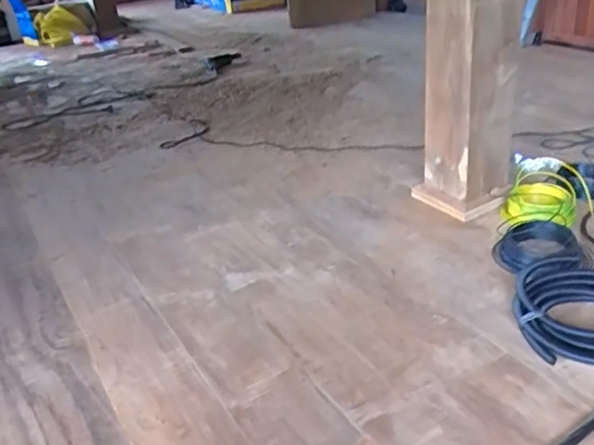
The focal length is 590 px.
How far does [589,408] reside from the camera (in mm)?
992

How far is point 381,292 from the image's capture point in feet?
4.375

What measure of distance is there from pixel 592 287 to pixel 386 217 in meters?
0.570

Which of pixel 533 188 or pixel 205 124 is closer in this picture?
pixel 533 188

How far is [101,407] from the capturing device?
43.25 inches

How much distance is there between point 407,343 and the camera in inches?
46.21

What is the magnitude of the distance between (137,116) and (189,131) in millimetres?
326

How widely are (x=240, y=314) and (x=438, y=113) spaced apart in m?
0.723

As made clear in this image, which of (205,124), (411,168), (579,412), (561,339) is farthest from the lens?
(205,124)

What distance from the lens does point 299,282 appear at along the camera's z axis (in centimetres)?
141.8

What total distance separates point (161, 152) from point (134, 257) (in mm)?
677

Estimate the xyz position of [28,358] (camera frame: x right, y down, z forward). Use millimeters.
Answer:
(-552, 279, 1233)

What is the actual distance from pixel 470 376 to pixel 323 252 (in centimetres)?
51.6

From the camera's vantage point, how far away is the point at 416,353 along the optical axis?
1.145m

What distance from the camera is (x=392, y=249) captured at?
1475mm

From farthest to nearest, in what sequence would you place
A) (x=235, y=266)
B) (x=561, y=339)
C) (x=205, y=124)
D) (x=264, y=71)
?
(x=264, y=71) → (x=205, y=124) → (x=235, y=266) → (x=561, y=339)

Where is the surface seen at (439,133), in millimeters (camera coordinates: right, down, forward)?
(378, -235, 1554)

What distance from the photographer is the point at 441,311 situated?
49.21 inches

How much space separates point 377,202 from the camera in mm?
1696

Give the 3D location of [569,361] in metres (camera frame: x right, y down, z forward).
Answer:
(0.498, 0.255, 1.064)

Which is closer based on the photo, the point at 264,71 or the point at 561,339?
the point at 561,339

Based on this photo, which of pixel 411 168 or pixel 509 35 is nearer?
pixel 509 35

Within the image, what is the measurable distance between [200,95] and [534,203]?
1.605 metres
